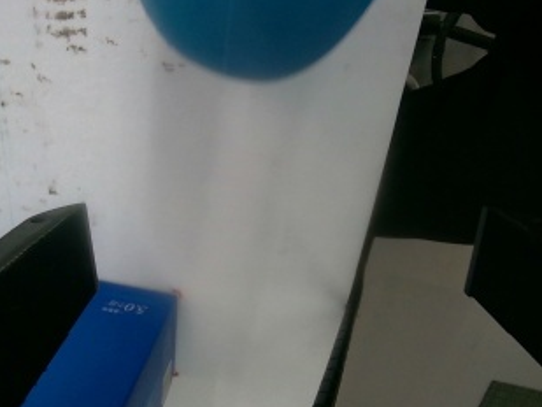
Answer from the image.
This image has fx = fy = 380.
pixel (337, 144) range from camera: 0.279 meters.
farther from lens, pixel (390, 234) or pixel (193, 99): Pixel (390, 234).
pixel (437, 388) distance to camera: 1.180 meters.
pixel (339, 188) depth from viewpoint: 0.291 meters.
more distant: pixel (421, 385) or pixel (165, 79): Pixel (421, 385).
